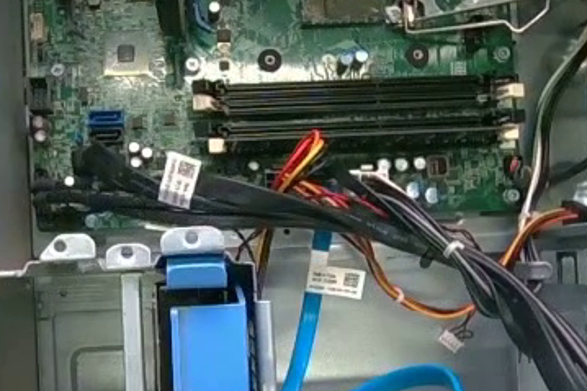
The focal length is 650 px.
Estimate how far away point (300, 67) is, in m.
0.32
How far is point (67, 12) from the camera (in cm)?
32.0
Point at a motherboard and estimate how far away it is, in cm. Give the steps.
Position in the image: (226, 4)
Endpoints: (26, 32), (512, 32)
Span in the image = 512 - 26 = 486 px
Actual span ~ 24.2 cm
Distance = focal length * actual span / span in the image = 650 * 24.2 / 486 = 32.4 cm
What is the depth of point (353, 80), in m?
0.32
